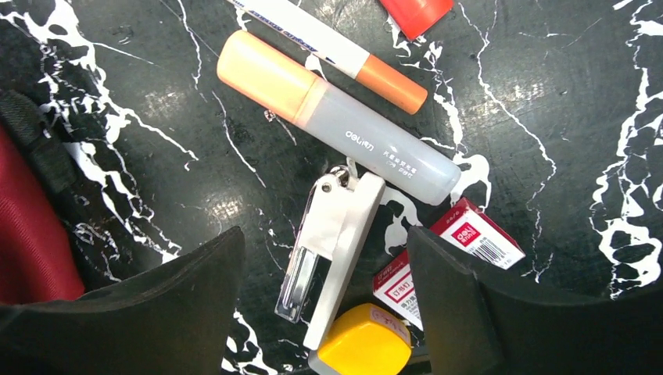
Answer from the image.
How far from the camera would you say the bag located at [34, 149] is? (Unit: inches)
About 7.2 in.
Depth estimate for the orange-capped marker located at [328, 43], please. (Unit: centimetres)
Somewhere near 14.1 cm.
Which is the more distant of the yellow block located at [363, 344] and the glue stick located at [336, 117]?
The yellow block, I'd say.
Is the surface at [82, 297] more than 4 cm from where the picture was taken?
yes
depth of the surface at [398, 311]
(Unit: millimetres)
I'd estimate 181 mm.
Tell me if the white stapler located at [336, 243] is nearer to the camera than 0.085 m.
no
